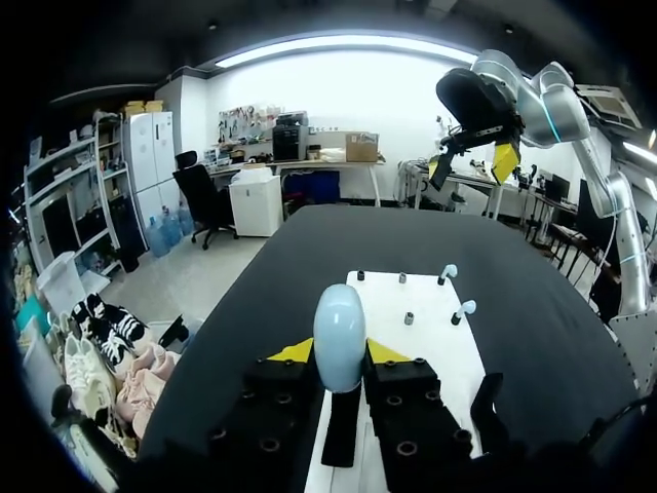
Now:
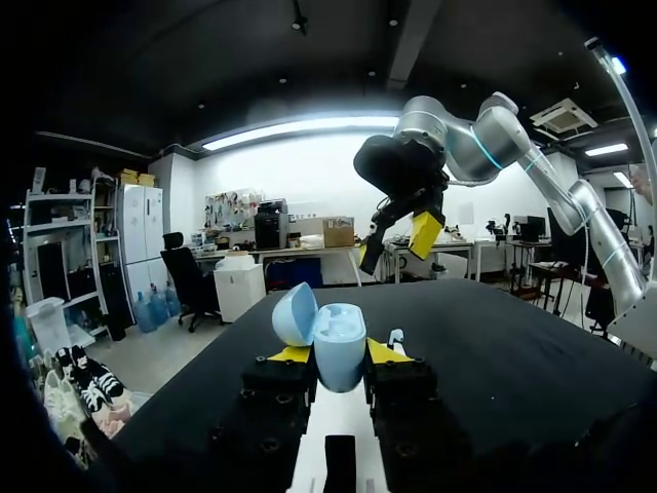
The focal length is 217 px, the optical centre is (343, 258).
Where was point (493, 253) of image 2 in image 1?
[513, 198]
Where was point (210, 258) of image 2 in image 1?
[225, 172]
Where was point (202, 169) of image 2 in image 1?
[215, 87]
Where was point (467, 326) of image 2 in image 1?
[503, 272]
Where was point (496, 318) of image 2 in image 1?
[526, 271]
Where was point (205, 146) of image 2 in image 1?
[218, 64]
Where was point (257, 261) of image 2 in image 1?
[274, 173]
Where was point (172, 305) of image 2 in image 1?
[185, 224]
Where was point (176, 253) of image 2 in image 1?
[188, 172]
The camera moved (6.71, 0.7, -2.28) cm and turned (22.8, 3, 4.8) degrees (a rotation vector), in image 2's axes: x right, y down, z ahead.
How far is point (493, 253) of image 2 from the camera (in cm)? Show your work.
In image 1: (513, 198)
Lens distortion: too large to triangulate
Depth by eye ≈ 294.7 cm
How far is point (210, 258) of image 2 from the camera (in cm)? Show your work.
In image 1: (225, 172)
Lens distortion: too large to triangulate
Depth by eye ≈ 262.0 cm
